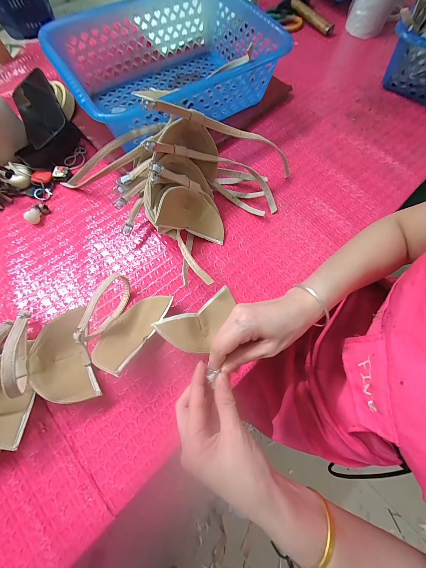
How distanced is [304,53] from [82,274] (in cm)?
72.9

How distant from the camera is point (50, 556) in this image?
0.747 ft

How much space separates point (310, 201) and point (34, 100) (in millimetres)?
631

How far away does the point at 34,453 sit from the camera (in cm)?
25.5

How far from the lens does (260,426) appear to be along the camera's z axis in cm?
38.7

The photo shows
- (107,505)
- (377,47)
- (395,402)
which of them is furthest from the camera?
(377,47)

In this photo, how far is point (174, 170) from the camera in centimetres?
33.1

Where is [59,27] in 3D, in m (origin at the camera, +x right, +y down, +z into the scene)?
(-0.251, -0.420, 0.358)

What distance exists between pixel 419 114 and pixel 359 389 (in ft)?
1.92

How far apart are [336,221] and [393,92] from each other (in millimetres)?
381

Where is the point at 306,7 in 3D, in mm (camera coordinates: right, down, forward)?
(245, -723, 573)

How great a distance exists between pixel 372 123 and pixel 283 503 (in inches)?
25.03

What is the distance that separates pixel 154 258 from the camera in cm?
34.9

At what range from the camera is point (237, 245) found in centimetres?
35.8

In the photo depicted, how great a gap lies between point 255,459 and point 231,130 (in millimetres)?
392

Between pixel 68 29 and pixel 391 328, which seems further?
pixel 68 29

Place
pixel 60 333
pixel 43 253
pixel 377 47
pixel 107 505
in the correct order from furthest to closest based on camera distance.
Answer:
1. pixel 377 47
2. pixel 43 253
3. pixel 60 333
4. pixel 107 505

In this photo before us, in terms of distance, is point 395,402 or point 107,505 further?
point 107,505

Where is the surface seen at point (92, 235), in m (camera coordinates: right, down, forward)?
(-0.198, -0.080, 0.360)

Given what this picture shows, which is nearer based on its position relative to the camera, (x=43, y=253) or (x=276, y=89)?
(x=43, y=253)

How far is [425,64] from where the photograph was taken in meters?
0.42

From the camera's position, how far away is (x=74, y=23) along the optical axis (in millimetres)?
369

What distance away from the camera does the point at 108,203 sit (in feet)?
1.26
